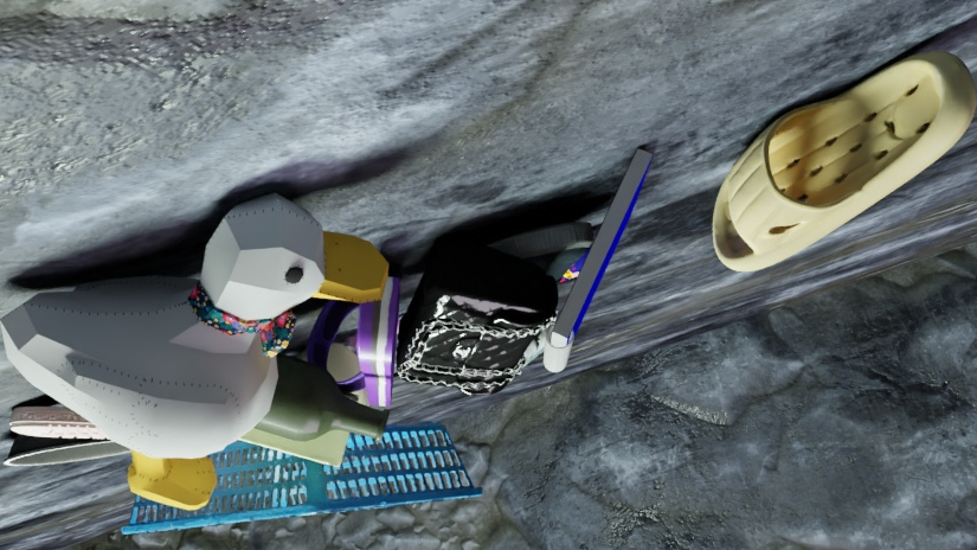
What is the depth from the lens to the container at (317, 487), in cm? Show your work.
Opposite edges: (122, 527), (479, 486)
True span across the line of sight ≈ 40.8 cm
Span in the image = √((479 − 122)² + (527 − 486)²) = 359 px
Focal length ≈ 1090 px
Depth = focal length × true span / span in the image = 1090 × 40.8 / 359 = 123.9 cm
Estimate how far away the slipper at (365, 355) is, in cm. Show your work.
Opposite edges: (388, 277), (388, 407)
True span across the line of sight ≈ 12.4 cm
Span in the image = 407 − 277 = 130 px
Depth = focal length × true span / span in the image = 1090 × 12.4 / 130 = 104.0 cm
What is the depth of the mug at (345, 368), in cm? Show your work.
Opposite edges: (344, 343), (358, 403)
True span across the line of sight ≈ 7.3 cm
Span in the image = √((358 − 344)² + (403 − 343)²) = 62 px
Depth = focal length × true span / span in the image = 1090 × 7.3 / 62 = 128.3 cm
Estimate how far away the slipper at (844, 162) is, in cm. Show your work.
Opposite edges: (711, 235), (968, 69)
True span across the line of sight ≈ 24.9 cm
Span in the image = √((968 − 711)² + (235 − 69)²) = 306 px
Depth = focal length × true span / span in the image = 1090 × 24.9 / 306 = 88.7 cm
